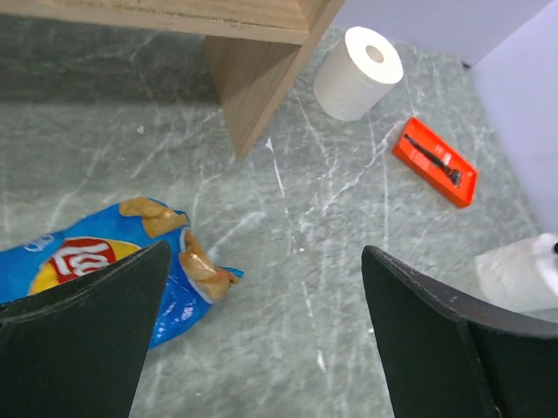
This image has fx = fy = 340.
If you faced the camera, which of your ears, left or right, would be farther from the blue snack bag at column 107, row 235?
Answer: left
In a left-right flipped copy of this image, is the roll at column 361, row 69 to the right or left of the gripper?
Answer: left
